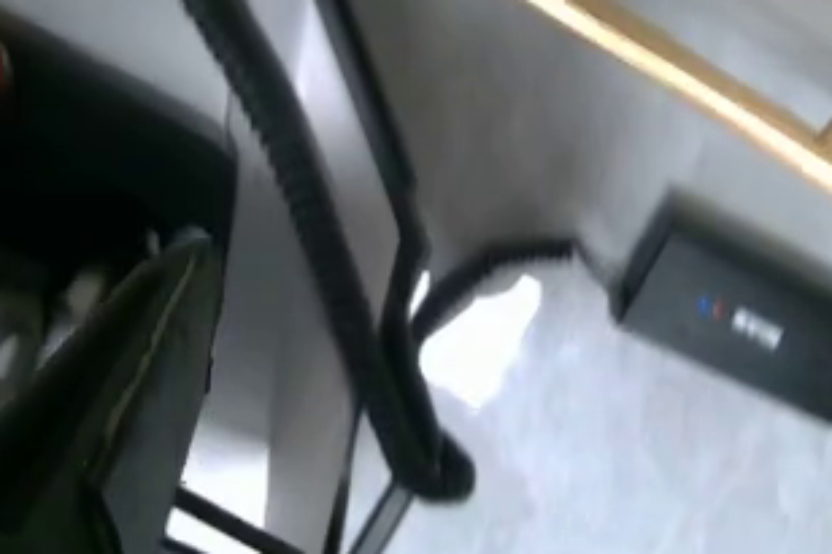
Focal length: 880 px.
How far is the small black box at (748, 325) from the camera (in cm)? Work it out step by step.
Actual size ~ 11.1 cm
Edge pixels: (725, 375), (783, 250)
Size in the image = sqrt((783 - 725)**2 + (375 - 250)**2) = 138 px
Depth = focal length * actual size / size in the image = 880 * 11.1 / 138 = 70.8 cm
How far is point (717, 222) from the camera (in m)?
0.68
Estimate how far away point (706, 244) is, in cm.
67.7
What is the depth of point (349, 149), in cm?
43.6
